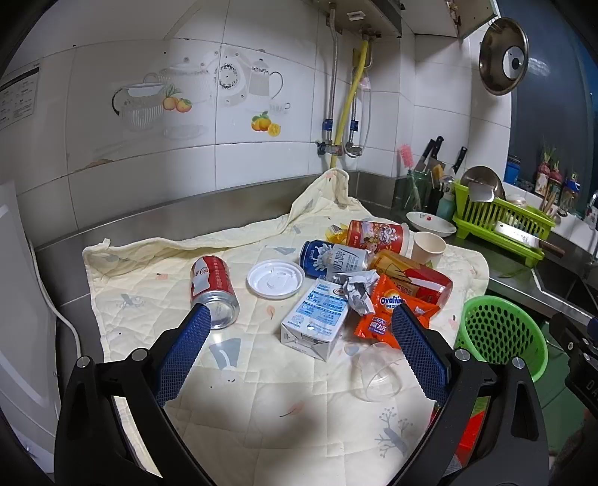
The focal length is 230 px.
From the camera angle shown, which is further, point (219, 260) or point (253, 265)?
point (253, 265)

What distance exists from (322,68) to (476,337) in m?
0.920

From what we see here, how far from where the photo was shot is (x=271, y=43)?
0.430 meters

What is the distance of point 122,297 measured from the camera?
0.986 feet

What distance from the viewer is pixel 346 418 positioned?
0.182 metres

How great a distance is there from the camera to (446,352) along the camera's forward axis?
0.067 metres

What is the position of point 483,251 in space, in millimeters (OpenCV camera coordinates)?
(591, 32, 575)

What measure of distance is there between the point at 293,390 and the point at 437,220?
76.2 centimetres

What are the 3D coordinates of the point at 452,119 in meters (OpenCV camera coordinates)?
(0.677, -0.546, 0.761)

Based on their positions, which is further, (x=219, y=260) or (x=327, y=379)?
(x=219, y=260)

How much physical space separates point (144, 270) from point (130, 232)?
78 mm

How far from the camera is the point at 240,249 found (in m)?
0.488

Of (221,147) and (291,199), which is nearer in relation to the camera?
(221,147)

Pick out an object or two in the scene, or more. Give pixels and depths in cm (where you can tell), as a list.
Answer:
- clear plastic cup (378, 372)
- blue-white can (333, 258): 37.2 cm
- red cola can (214, 289): 26.2 cm
- orange Ovaltine packet (389, 312)
- cream quilted cloth (262, 404): 19.3 cm
- white-blue milk carton (316, 317): 26.6 cm

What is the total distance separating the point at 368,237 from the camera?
1.401 feet

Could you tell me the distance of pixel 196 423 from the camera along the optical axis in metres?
0.158

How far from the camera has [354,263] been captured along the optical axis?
0.361 meters

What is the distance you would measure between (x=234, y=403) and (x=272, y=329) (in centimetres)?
12.1
